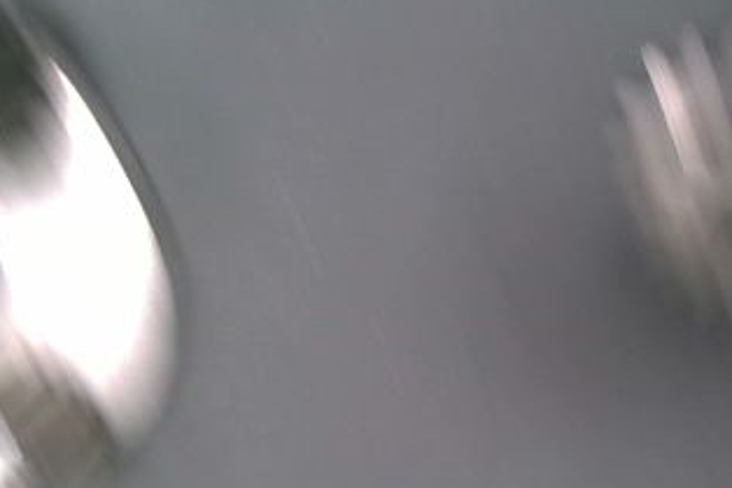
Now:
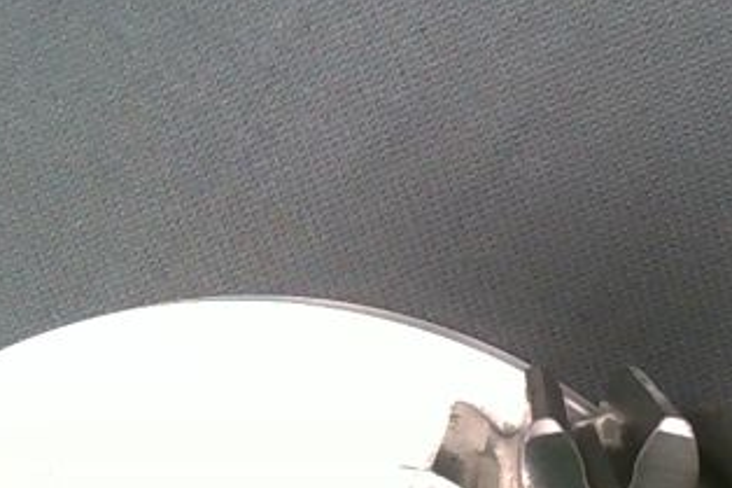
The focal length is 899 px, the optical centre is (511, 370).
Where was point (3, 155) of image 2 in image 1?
out of view
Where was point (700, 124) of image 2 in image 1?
out of view
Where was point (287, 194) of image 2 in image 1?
out of view
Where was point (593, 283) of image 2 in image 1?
out of view
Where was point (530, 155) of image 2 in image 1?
out of view
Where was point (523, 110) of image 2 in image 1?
out of view
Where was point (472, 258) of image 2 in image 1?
out of view
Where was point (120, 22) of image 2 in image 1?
out of view
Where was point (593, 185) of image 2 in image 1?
out of view
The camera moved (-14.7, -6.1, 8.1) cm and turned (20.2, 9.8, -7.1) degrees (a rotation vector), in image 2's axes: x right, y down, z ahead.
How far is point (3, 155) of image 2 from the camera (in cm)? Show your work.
Match in image 1: out of view, so can't triangulate
Depth: about 10.5 cm
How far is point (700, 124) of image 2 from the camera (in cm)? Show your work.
Match in image 1: out of view, so can't triangulate
Depth: about 10.6 cm
